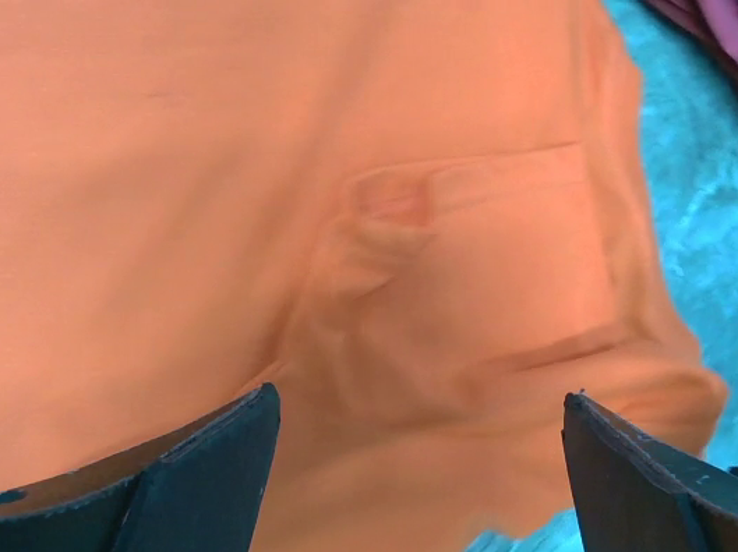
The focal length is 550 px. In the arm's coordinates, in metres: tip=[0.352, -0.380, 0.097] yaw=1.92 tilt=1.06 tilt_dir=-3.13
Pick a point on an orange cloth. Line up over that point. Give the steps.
Orange cloth: at (366, 205)
Where the gripper would land: (326, 395)
Offset right in the image ≈ 0.014 m
Offset up in the image ≈ 0.078 m
Image right, in the arm's axes = (cos(yaw), sin(yaw)) = (cos(1.92), sin(1.92)) = (-0.342, 0.940)
Image up, in the arm's axes = (-sin(yaw), cos(yaw)) = (-0.940, -0.342)
Move = offset right × image right + offset up × image up = 0.014 × (-0.342, 0.940) + 0.078 × (-0.940, -0.342) = (-0.078, -0.014) m
New position = tip + move = (0.352, -0.380) + (-0.078, -0.014) = (0.274, -0.394) m
Length of the move = √((-0.078)² + (-0.014)²) = 0.079 m
Lined up before the move (within 0.02 m)? 0.079 ≥ 0.02, so no
